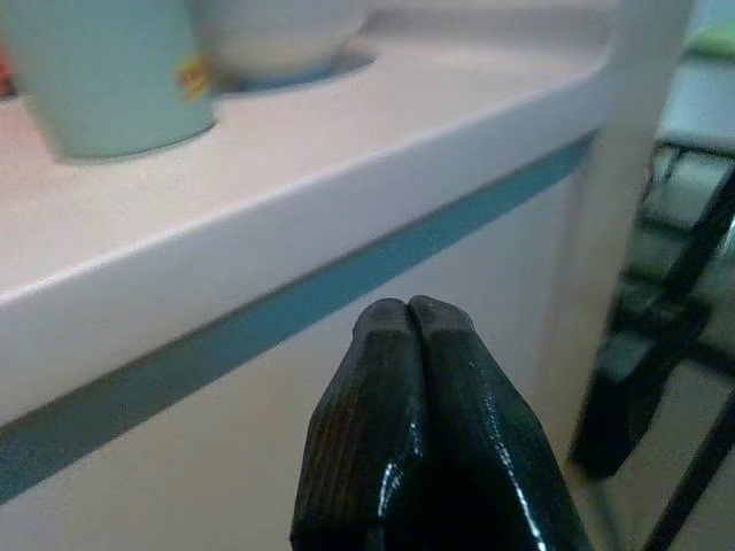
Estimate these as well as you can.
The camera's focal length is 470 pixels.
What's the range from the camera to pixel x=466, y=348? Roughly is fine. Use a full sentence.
The z-distance from the camera to pixel x=466, y=348 is 7 centimeters.
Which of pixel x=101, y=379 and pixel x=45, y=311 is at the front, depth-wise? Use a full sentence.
Depth-wise, of pixel x=101, y=379 and pixel x=45, y=311, the nearer is pixel x=45, y=311.
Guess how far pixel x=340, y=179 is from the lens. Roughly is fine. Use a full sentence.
The camera is separated from pixel x=340, y=179 by 18 centimeters.
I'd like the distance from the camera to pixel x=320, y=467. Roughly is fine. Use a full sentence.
The depth at pixel x=320, y=467 is 6 centimeters.
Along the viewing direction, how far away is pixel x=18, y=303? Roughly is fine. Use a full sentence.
The distance between the lens and pixel x=18, y=303 is 13 centimeters.
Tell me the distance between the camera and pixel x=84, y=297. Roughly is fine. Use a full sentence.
Pixel x=84, y=297 appears at a camera distance of 14 centimeters.
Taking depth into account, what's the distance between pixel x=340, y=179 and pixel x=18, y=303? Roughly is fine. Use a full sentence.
Pixel x=18, y=303 lies at a distance from pixel x=340, y=179 of about 11 centimeters.
